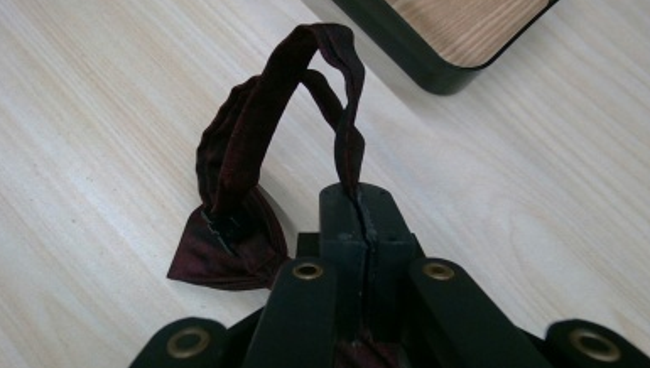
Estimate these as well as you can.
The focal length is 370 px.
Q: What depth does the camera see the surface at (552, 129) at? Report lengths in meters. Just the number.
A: 0.201
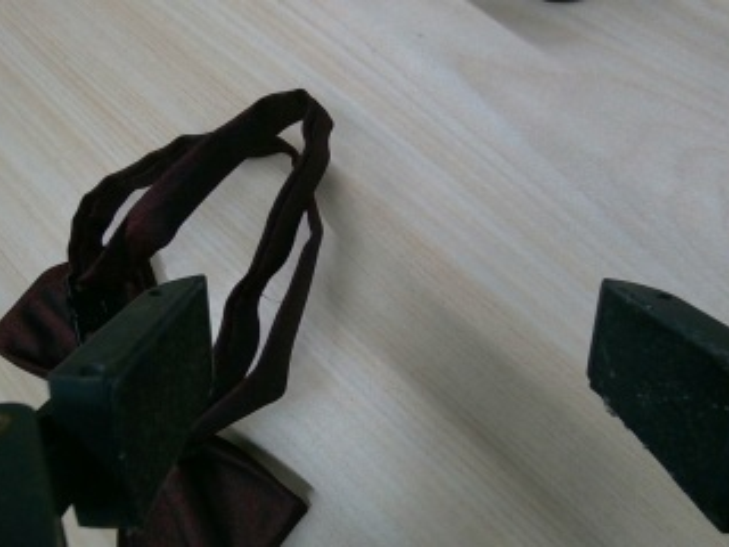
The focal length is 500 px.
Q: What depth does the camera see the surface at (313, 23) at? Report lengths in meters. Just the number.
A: 0.178
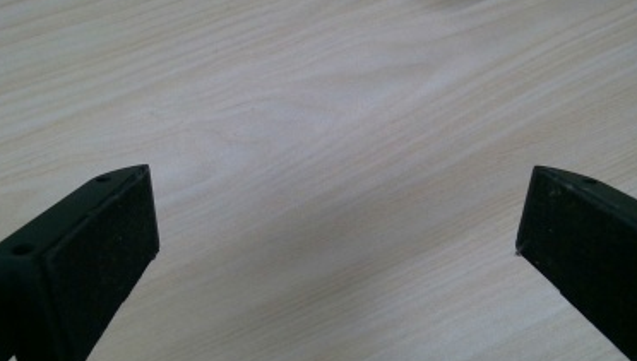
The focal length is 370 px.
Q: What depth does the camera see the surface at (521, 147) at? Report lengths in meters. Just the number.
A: 0.188
